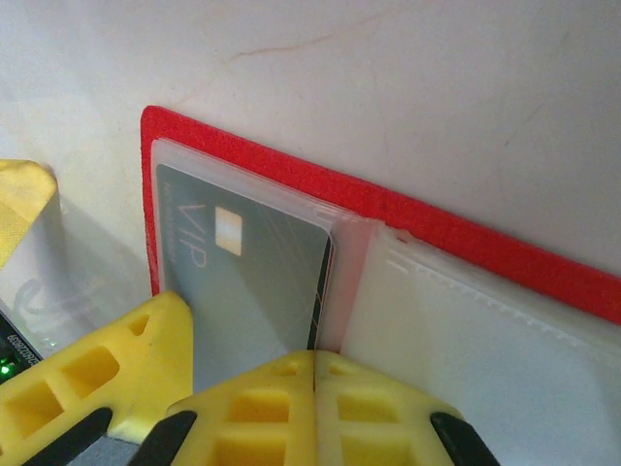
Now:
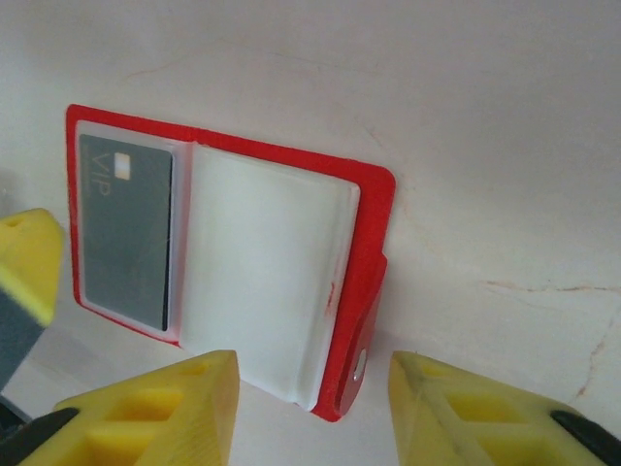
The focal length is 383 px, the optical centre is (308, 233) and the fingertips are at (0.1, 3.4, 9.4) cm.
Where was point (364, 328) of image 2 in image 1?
out of view
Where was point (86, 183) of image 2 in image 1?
[170, 242]
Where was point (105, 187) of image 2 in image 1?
[199, 256]
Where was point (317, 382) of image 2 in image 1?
out of view
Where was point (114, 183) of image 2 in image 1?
[215, 254]
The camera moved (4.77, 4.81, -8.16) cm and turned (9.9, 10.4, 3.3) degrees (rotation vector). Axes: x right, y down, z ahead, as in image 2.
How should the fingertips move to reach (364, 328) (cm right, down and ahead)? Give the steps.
In image 1: out of view, so can't triangulate
Depth ~ 14.0 cm
Right of the camera = (x - centre x) * depth / focal length = (364 - 308) * 14.0 / 383 = 2.0 cm
Down from the camera = (y - centre y) * depth / focal length = (328 - 233) * 14.0 / 383 = 3.5 cm
Offset = (right, down, depth) - fingertips = (2.0, 3.5, 14.0) - (0.1, 3.4, 9.4) = (1.9, 0.1, 4.6) cm
Would closing now pinch that exact spot? no
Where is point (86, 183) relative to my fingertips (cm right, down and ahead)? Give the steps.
In image 1: (170, 242)
Lens distortion: small
Corrected for the turn = (170, 242) rotated by (-9.9, -10.4, -3.3) degrees = (83, 324)
Shift in y = 324 - 183 = 141 px
Pixels from centre = 324 - 233 = 91 px
Depth = (focal length * move down - pixels from centre * move ahead) / shift = (383 * 4.81 - 91 * (-8.16)) / 141 = (1842.23 - (-742.56)) / 141 = 2584.79 / 141 = 18.3 cm
Right of the camera = (x - centre x) * depth / focal length = (86 - 308) * 18.3 / 383 = -10.6 cm
Down from the camera = (y - centre y) * depth / focal length = (183 - 233) * 18.3 / 383 = -2.4 cm
Offset = (right, down, depth) - fingertips = (-10.6, -2.4, 18.3) - (0.1, 3.4, 9.4) = (-10.7, -5.8, 8.9) cm
Would closing now pinch that exact spot? no
